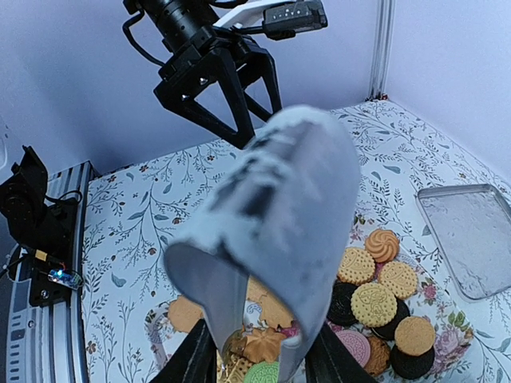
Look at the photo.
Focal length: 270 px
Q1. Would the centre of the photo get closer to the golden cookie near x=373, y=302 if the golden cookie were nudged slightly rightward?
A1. no

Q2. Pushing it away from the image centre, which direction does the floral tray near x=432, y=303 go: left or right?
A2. right

